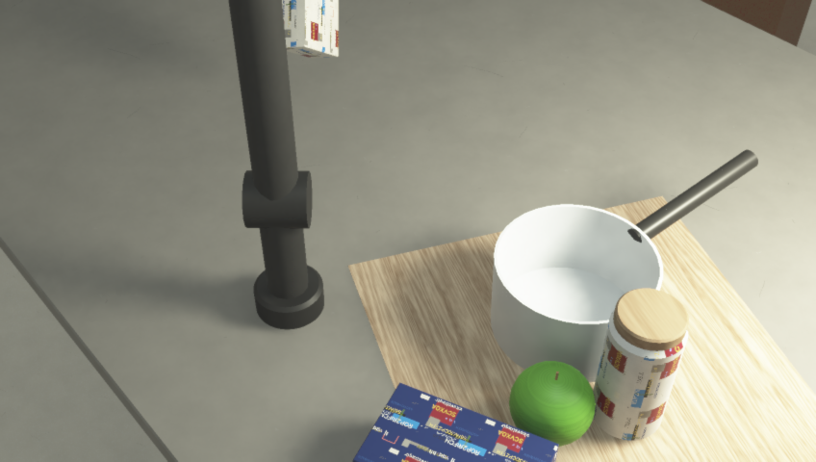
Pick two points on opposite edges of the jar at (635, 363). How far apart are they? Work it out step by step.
Real size ≈ 6.8 cm
Edge pixels: (601, 353), (676, 375)
Size in the image = √((676 − 601)² + (375 − 353)²) = 78 px
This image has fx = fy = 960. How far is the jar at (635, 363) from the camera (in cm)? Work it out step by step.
Depth = focal length × real size / size in the image = 960 × 6.8 / 78 = 83.7 cm
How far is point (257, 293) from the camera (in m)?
1.02
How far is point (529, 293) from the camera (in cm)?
106.3
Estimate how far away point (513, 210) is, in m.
1.17
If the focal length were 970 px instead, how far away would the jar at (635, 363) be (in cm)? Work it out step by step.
Depth = focal length × real size / size in the image = 970 × 6.8 / 78 = 84.6 cm
